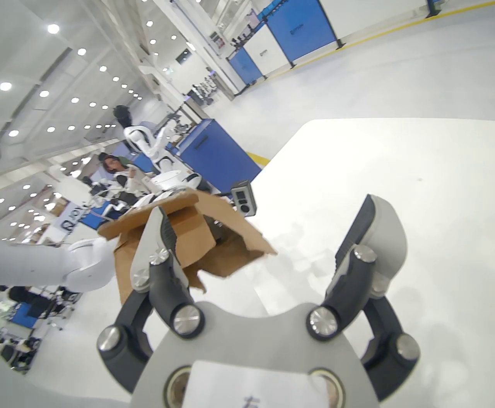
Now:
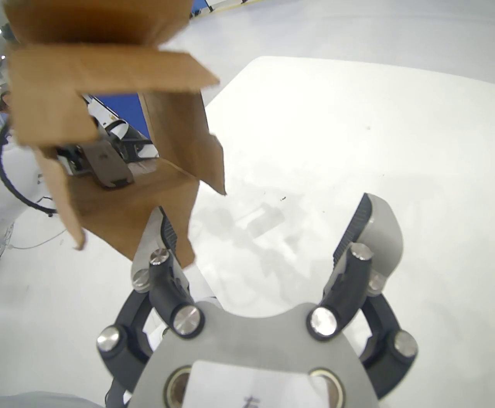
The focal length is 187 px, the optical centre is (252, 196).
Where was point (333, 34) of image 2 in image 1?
[383, 82]
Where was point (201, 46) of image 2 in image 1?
[258, 109]
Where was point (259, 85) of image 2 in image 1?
[311, 145]
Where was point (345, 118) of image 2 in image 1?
[395, 172]
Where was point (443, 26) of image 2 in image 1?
out of view
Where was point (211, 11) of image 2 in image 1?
[265, 79]
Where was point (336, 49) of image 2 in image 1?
[387, 94]
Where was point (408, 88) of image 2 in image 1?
[456, 140]
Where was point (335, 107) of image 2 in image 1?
[384, 161]
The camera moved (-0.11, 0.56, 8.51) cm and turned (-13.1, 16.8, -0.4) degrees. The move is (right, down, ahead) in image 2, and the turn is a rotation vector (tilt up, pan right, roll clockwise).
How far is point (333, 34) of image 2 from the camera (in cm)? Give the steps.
Match in image 1: (383, 82)
Lens distortion: too large to triangulate
Depth by eye ≈ 171.7 cm
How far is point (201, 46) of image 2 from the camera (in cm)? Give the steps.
Match in image 1: (258, 109)
Lens distortion: too large to triangulate
Depth by eye ≈ 318.1 cm
